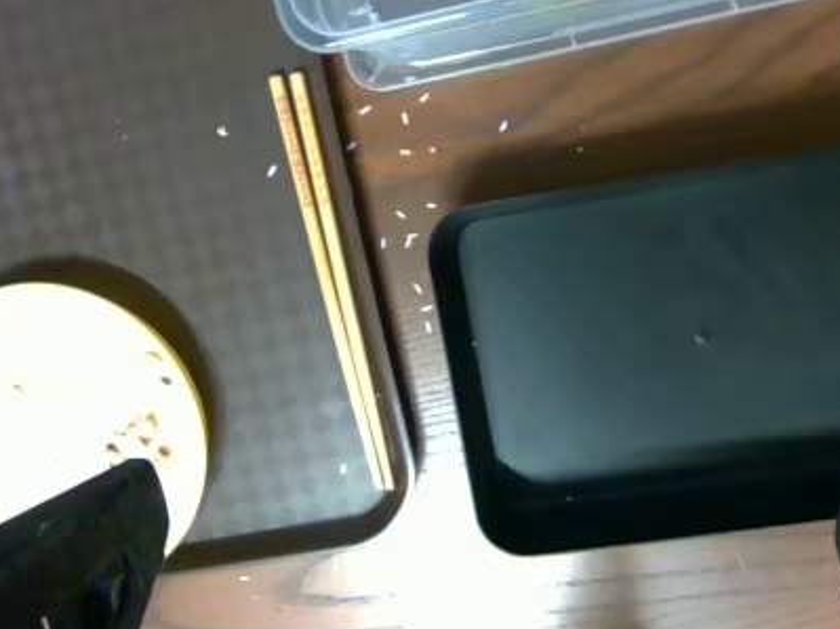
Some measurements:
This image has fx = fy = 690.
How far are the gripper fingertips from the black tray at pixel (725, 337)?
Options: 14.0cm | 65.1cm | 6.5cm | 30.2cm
30.2cm
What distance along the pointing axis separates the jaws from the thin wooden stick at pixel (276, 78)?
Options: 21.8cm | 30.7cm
30.7cm
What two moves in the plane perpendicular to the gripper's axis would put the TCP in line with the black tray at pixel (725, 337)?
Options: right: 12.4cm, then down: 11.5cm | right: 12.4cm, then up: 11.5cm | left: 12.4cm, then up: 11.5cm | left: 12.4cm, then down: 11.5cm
right: 12.4cm, then down: 11.5cm
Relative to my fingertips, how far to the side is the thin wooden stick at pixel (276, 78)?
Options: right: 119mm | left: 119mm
left: 119mm
